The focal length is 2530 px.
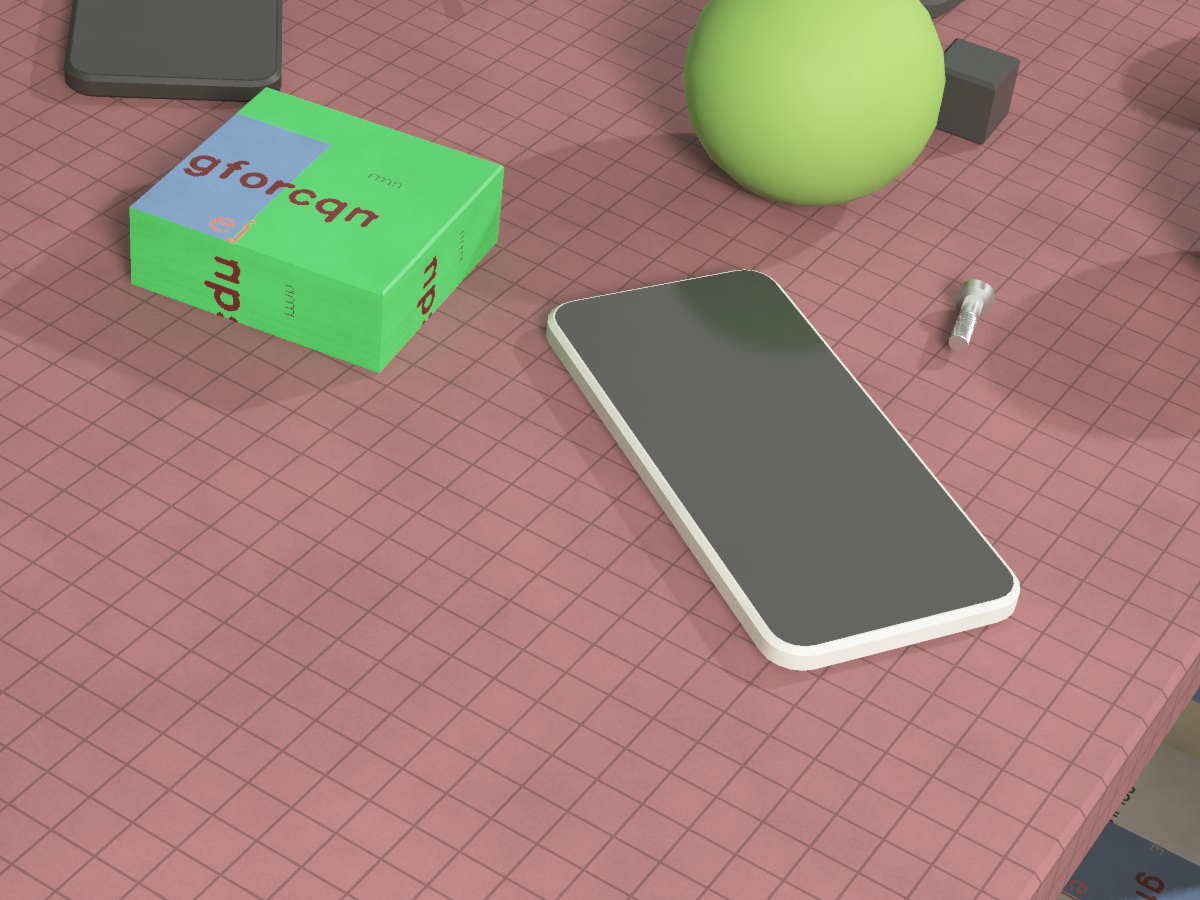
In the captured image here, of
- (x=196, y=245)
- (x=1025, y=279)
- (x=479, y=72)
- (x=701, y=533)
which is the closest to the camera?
(x=701, y=533)

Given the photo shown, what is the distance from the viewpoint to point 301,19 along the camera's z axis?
85.6 cm

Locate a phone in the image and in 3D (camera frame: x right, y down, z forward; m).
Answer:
(780,470), at (0.049, 0.006, 0.682)

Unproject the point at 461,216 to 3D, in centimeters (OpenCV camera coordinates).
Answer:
(-4.0, -6.7, 72.8)

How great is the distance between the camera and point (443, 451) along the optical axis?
0.687 m

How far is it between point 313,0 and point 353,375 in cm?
20.9

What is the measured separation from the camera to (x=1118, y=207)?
815mm

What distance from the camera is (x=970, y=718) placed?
62.7 cm

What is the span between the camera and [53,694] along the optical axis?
60.2 centimetres

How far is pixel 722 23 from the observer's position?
0.762m

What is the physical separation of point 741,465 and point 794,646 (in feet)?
0.229

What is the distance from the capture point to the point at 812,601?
2.107 feet

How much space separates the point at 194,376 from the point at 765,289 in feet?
0.556

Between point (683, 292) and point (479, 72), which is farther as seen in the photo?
point (479, 72)

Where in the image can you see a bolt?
(970, 310)

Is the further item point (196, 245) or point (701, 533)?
point (196, 245)

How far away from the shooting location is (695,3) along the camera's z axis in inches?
35.10

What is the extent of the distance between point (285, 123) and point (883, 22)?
181 millimetres

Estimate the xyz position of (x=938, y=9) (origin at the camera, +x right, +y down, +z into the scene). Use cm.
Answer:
(12.0, -15.6, 89.6)
